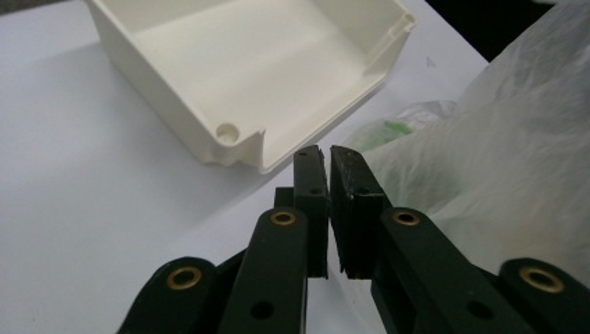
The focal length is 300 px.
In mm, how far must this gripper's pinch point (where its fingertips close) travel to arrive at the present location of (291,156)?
201

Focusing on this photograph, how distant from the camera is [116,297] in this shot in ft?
0.704

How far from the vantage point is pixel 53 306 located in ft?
0.658

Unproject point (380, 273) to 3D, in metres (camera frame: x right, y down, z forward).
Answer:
(0.022, 0.027, 0.078)

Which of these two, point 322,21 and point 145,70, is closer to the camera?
point 145,70

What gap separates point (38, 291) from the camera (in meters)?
0.201

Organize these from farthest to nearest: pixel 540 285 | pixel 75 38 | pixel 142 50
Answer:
pixel 75 38
pixel 142 50
pixel 540 285

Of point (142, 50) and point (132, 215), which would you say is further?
point (132, 215)

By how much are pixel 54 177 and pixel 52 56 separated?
4.76 inches

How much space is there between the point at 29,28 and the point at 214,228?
25.3cm

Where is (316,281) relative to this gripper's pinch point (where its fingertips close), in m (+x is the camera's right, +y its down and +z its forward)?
(0.009, 0.099, 0.155)

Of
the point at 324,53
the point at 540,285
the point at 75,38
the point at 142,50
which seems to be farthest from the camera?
the point at 324,53

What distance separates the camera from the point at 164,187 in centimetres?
25.9

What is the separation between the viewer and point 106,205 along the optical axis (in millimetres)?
238

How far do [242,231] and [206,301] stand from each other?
8.49 inches

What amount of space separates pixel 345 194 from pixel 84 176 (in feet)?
0.799

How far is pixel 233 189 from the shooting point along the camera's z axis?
10.94 inches

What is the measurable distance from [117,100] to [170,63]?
66 millimetres

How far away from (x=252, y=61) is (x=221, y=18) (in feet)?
0.225

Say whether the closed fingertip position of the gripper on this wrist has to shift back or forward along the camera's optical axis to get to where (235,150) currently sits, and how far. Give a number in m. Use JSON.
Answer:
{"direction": "forward", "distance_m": 0.110}

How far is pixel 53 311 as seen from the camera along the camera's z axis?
200mm

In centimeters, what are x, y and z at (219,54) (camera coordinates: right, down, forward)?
(-8.4, -12.5, 33.4)

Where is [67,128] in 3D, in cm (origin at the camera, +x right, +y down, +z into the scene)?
(-19.2, -3.3, 25.3)

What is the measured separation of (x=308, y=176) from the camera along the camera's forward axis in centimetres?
8.9

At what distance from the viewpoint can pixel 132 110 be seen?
0.908ft

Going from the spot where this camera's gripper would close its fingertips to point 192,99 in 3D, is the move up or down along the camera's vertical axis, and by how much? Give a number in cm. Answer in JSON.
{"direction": "up", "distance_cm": 6.9}

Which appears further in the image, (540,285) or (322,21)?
(322,21)
